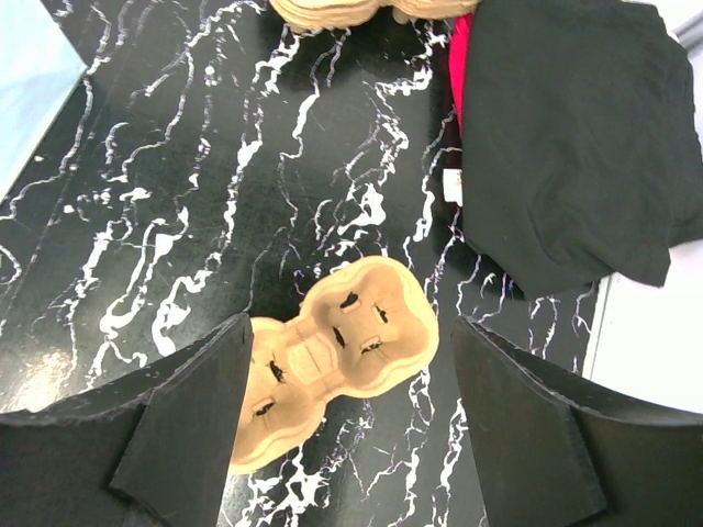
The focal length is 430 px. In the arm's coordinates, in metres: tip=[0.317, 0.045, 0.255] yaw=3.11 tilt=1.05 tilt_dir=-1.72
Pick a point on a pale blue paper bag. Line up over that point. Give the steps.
Pale blue paper bag: pixel (42, 68)
Going straight down, the gripper lands at: (302, 335)
Error right in the picture ~ -0.201 m
Error up in the picture ~ 0.200 m
Picture right, in the arm's axes = (cos(yaw), sin(yaw)) = (cos(3.11), sin(3.11)) = (-1.000, 0.032)
Picture up, in the arm's axes = (-sin(yaw), cos(yaw)) = (-0.032, -1.000)
Move = error right * picture right + error up * picture up = -0.201 * (-1.000, 0.032) + 0.200 * (-0.032, -1.000) = (0.195, -0.206) m
New position = tip + move = (0.317, 0.045) + (0.195, -0.206) = (0.512, -0.161) m
Length of the move = sqrt(0.195**2 + (-0.206)**2) = 0.284 m
Lined up before the move (within 0.02 m)? 0.284 >= 0.02, so no
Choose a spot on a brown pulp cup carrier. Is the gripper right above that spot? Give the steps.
Brown pulp cup carrier: pixel (363, 335)
Going straight down, the gripper lands at: (302, 335)
Error right in the picture ~ 0.059 m
Error up in the picture ~ 0.001 m
Picture right, in the arm's axes = (cos(yaw), sin(yaw)) = (cos(3.11), sin(3.11)) = (-1.000, 0.032)
Picture up, in the arm's axes = (-sin(yaw), cos(yaw)) = (-0.032, -1.000)
Move = error right * picture right + error up * picture up = 0.059 * (-1.000, 0.032) + 0.001 * (-0.032, -1.000) = (-0.059, 0.001) m
New position = tip + move = (0.317, 0.045) + (-0.059, 0.001) = (0.258, 0.046) m
Length of the move = sqrt((-0.059)**2 + 0.001**2) = 0.059 m
Lined up (within 0.02 m)? 0.059 >= 0.02, so no
